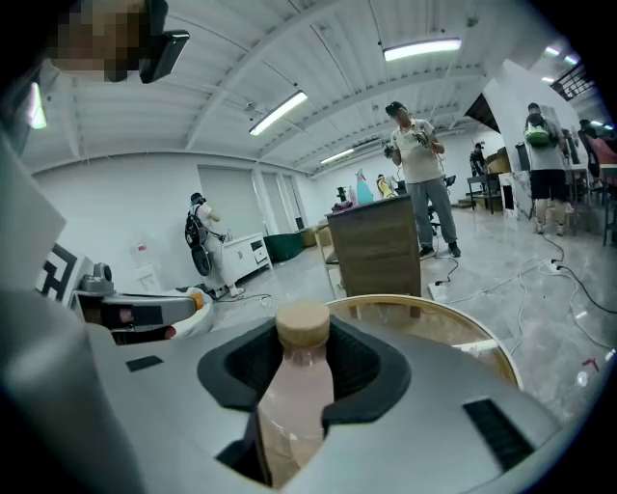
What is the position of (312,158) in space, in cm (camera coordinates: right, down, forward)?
(21.0, -275.6, 429.7)

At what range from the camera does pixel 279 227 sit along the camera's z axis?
4198 mm

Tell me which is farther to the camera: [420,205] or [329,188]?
[329,188]

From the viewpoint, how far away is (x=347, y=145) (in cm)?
371.0

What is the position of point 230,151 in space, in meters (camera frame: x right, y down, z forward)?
(-1.679, -2.047, 2.699)

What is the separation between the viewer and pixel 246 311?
4.887 ft

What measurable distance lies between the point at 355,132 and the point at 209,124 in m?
3.65

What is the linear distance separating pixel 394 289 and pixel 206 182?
3496mm

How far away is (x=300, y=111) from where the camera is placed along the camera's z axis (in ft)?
7.33

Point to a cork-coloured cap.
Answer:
(301,324)

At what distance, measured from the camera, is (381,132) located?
3.20 m

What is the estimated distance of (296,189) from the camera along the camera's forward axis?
192.04 inches

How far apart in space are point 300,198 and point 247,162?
83.76 inches

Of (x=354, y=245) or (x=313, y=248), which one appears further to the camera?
(x=313, y=248)

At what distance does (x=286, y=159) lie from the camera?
4.25m

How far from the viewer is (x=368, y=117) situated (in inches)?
107.33

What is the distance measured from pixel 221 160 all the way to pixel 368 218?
3.46m

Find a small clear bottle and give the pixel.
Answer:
(295, 397)

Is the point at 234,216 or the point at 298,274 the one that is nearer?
the point at 298,274
